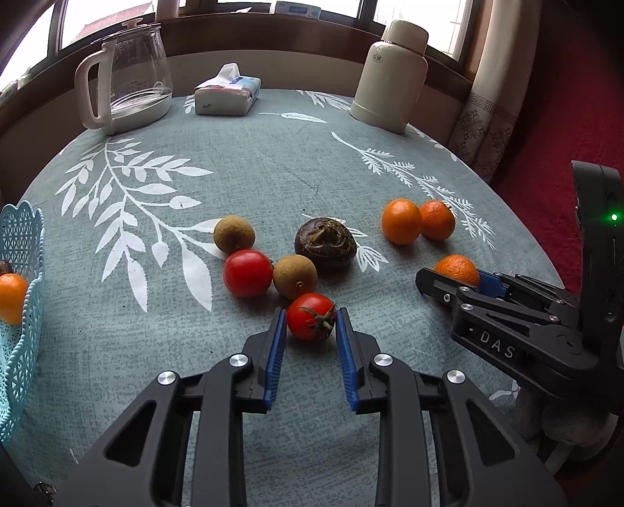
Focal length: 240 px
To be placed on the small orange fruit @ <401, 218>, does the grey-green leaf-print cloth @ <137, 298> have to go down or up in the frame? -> Up
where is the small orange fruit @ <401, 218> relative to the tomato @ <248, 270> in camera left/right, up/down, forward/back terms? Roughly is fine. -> Right 11 centimetres, then up 4 centimetres, then forward 5 centimetres
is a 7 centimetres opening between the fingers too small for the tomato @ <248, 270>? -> Nope
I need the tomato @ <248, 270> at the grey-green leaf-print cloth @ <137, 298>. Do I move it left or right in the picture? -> Left
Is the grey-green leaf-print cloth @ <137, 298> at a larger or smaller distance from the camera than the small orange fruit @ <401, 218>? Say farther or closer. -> Closer
